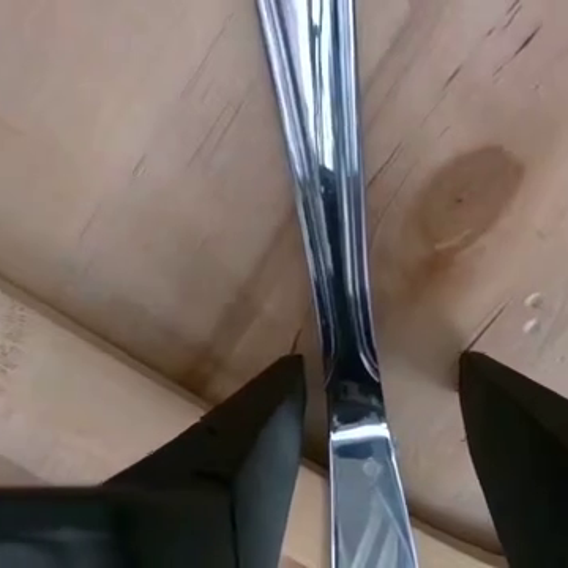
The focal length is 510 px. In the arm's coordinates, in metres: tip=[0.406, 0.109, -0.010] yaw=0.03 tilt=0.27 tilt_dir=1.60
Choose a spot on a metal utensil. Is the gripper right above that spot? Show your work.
Metal utensil: at (330, 284)
Where the gripper would land: (389, 371)
Gap right in the picture ~ -0.012 m
Gap up in the picture ~ 0.019 m
Picture right, in the arm's axes = (cos(yaw), sin(yaw)) = (cos(0.03), sin(0.03)) = (1.000, 0.030)
Picture up, in the arm's axes = (-sin(yaw), cos(yaw)) = (-0.030, 1.000)
Move = gap right * picture right + gap up * picture up = -0.012 * (1.000, 0.030) + 0.019 * (-0.030, 1.000) = (-0.013, 0.019) m
New position = tip + move = (0.406, 0.109) + (-0.013, 0.019) = (0.393, 0.128) m
Length of the move = sqrt((-0.013)**2 + 0.019**2) = 0.023 m
Lined up (within 0.02 m)? 0.023 >= 0.02, so no
